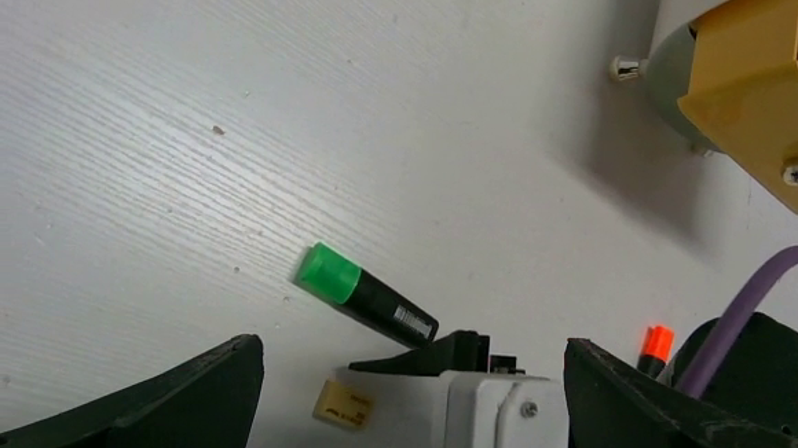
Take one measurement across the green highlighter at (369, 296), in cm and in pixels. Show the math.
Actual span ≈ 2.8 cm
Edges: (356, 317), (380, 280)
Span in pixels = √((380 − 356)² + (317 − 280)²) = 44 px
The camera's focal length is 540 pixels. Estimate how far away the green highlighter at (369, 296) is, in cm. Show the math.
Distance from the camera = focal length × actual span ÷ span in pixels = 540 × 2.8 ÷ 44 = 34.4 cm
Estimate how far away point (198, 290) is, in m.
0.301
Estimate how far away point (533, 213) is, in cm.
44.8
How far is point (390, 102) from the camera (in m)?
0.373
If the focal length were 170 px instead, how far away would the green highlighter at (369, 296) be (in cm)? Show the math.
Distance from the camera = focal length × actual span ÷ span in pixels = 170 × 2.8 ÷ 44 = 10.8 cm
